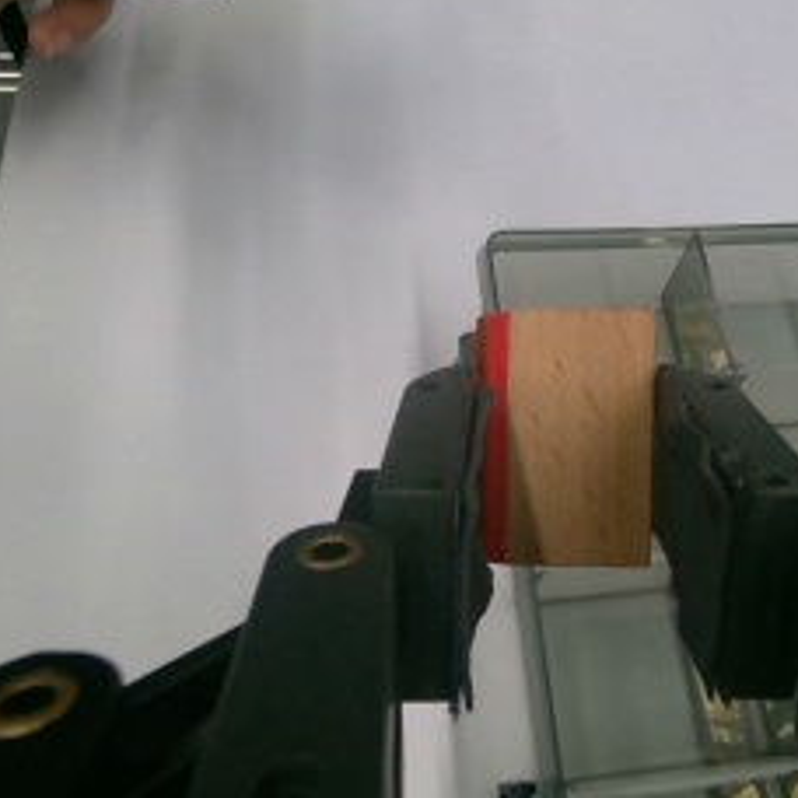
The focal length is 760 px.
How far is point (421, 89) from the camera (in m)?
0.30
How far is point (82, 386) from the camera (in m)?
0.23
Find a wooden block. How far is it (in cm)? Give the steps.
Position in the image: (565, 358)
Edges: (567, 313), (567, 561)
Size in pixels = 561 - 313 = 248 px
Physical size ≈ 2.8 cm
Distance = focal length · physical size / size in pixels = 760 · 2.8 / 248 = 8.6 cm
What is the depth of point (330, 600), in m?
0.06
